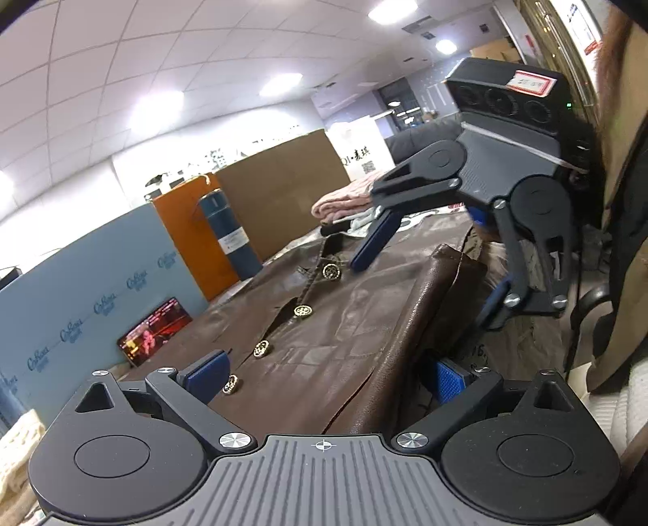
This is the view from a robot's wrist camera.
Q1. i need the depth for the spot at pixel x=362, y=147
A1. 95 centimetres.

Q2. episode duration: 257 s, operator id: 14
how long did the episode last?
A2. 257 s

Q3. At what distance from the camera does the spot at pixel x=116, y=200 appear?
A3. 336 centimetres.

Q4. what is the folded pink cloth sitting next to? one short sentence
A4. It's next to a brown cardboard panel.

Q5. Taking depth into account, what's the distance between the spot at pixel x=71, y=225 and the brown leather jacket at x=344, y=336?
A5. 433 centimetres.

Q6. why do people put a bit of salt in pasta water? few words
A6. To season the pasta

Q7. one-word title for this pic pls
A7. Workspace

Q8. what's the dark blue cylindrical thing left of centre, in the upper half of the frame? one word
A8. Bottle

